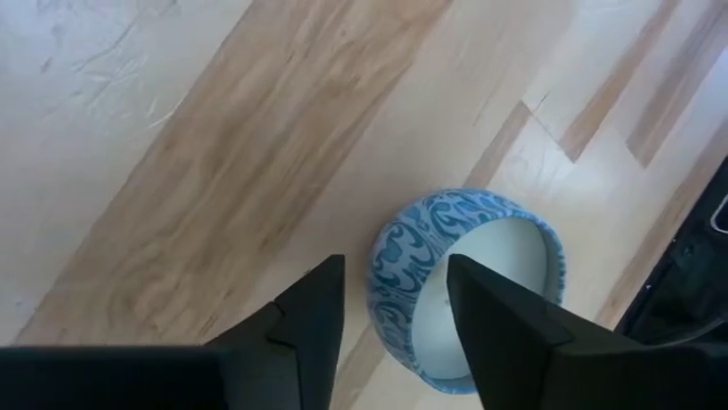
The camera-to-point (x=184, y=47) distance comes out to 98 millimeters.
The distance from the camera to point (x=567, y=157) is 166 millimeters.
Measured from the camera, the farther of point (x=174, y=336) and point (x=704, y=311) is point (x=704, y=311).
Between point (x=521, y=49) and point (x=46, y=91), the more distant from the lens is point (x=521, y=49).
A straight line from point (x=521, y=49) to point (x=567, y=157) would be 55 millimeters long.
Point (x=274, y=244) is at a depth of 122 millimeters.
